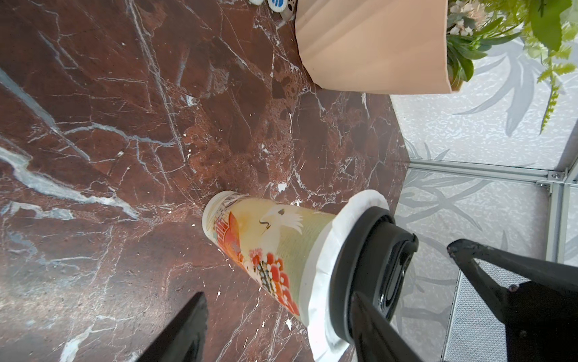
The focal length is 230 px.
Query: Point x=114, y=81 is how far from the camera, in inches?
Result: 6.9
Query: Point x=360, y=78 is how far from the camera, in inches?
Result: 11.5
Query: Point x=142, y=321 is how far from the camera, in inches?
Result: 8.8
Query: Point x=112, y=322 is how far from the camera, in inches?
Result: 8.0
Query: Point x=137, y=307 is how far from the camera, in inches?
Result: 8.5
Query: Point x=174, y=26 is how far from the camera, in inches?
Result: 8.0
